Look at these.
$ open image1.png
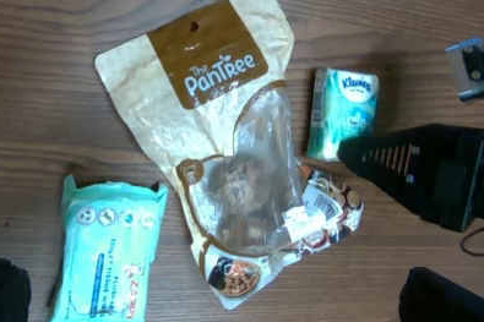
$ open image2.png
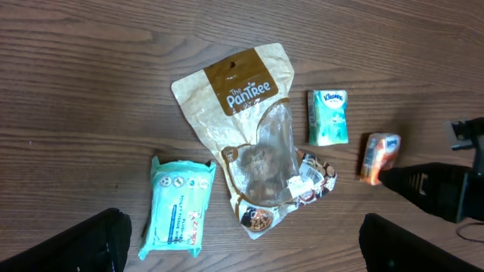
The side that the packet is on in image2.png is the right.
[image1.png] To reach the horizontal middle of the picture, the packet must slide left.
